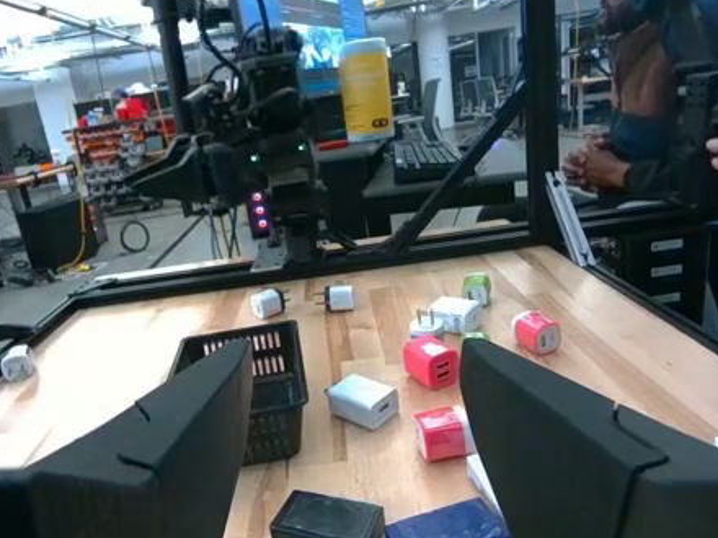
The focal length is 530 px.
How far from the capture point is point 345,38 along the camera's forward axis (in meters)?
1.21

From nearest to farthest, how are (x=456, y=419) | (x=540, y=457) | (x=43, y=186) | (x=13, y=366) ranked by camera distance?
1. (x=540, y=457)
2. (x=456, y=419)
3. (x=13, y=366)
4. (x=43, y=186)

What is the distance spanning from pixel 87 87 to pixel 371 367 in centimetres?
471.1

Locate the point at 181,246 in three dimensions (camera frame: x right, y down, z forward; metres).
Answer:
(-1.217, -0.152, 3.520)

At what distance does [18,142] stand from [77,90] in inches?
26.15

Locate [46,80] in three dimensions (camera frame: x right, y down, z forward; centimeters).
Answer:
(-261.9, -158.1, 416.3)

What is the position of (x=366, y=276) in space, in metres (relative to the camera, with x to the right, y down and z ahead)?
(0.008, 0.010, 0.751)

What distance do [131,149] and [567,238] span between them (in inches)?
164.93

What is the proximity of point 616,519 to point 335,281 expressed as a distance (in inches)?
27.09

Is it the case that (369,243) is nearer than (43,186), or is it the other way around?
(369,243)

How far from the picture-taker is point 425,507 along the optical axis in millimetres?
339

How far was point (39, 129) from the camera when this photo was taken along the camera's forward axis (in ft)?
13.90

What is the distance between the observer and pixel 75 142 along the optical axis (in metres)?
4.12

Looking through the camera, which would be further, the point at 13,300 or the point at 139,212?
the point at 139,212

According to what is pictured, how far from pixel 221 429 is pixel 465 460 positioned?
32.9 cm

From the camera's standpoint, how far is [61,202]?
3.46 m

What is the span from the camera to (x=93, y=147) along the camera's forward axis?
13.699ft

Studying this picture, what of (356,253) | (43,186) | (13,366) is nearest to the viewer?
(13,366)

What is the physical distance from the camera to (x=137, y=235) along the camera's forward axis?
4.04 m

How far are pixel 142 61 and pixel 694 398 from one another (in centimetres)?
482.3

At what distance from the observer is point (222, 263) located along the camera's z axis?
0.82 metres

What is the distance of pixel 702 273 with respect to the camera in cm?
80.0

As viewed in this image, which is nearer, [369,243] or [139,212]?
[369,243]
